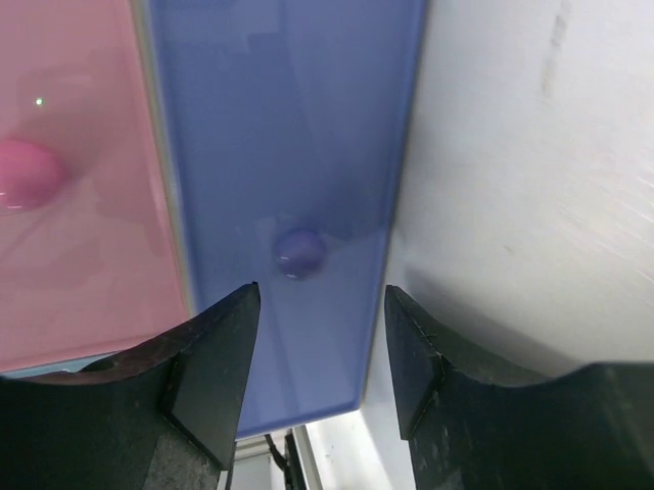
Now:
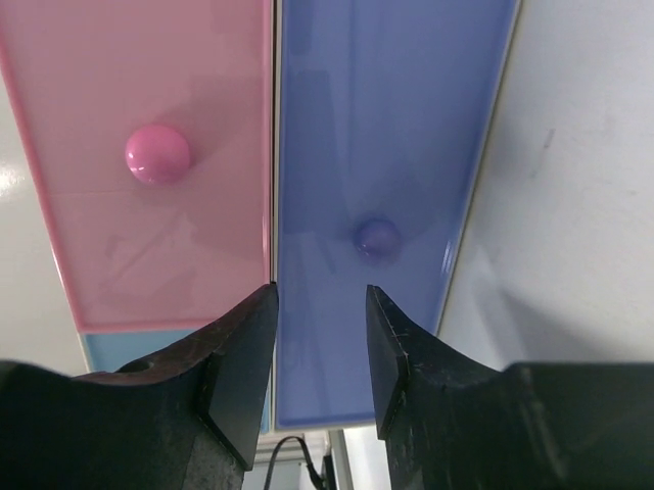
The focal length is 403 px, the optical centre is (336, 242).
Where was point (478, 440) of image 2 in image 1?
on the gripper
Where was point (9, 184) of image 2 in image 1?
out of view
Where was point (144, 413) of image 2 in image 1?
on the gripper
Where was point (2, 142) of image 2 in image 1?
out of view
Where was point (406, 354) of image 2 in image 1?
on the gripper
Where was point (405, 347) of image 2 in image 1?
on the gripper
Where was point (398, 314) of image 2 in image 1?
on the gripper
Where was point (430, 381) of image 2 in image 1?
on the gripper
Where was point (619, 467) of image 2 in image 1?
on the gripper
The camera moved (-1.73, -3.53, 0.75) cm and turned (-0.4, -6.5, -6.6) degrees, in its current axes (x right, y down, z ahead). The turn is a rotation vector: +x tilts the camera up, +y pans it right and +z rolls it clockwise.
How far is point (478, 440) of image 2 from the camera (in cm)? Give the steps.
In image 1: it moves with the camera, so can't triangulate
Depth by eye ≈ 4.0 cm
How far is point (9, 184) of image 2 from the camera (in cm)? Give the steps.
In image 1: out of view, so can't triangulate
Depth by eye ≈ 47.5 cm
